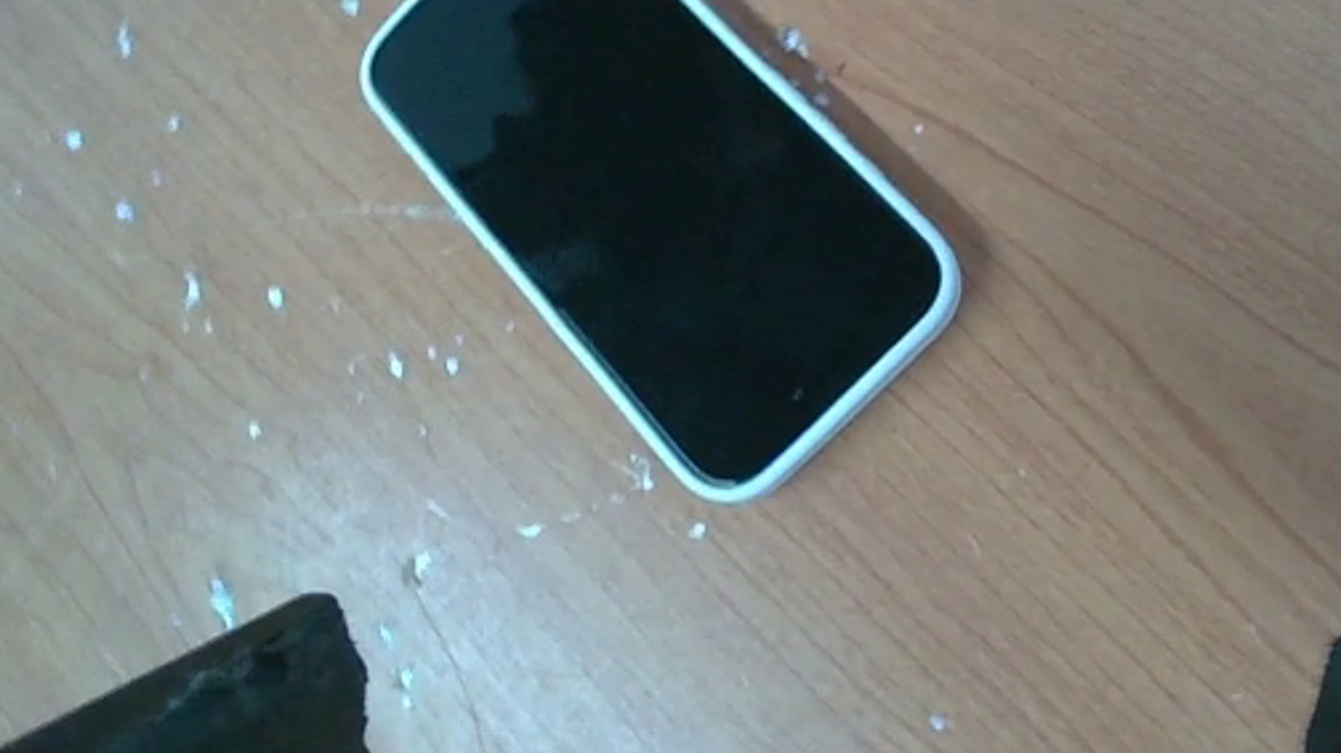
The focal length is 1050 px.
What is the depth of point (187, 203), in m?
0.275
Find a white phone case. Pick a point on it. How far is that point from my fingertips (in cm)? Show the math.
Where the fingertips would meet: pixel (842, 653), depth ≈ 9.6 cm
White phone case: pixel (900, 355), depth ≈ 22.0 cm
Forward = object depth − fingertip depth = 22.0 − 9.6 = 12.4 cm
Right of the fingertips ≈ 1.4 cm
Down from the fingertips ≈ -2.1 cm
Total distance = √(forward² + right² + down²) = √(12.4² + 1.4² + (-2.1)²) = 12.7 cm
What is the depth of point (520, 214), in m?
0.244
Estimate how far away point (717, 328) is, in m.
0.229
